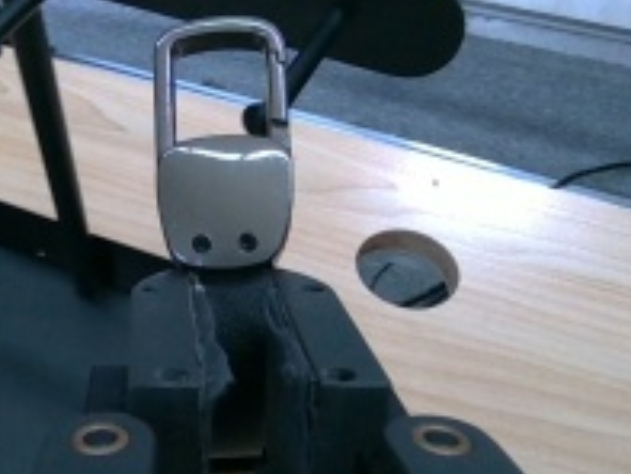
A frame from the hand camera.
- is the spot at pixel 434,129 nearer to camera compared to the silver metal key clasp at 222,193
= No.
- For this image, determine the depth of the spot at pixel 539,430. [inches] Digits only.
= 12.2
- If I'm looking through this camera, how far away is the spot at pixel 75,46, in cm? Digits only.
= 157.3
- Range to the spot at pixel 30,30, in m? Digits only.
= 0.202
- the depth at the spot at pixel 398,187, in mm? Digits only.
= 396
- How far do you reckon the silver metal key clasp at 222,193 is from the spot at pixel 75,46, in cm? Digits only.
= 162.1
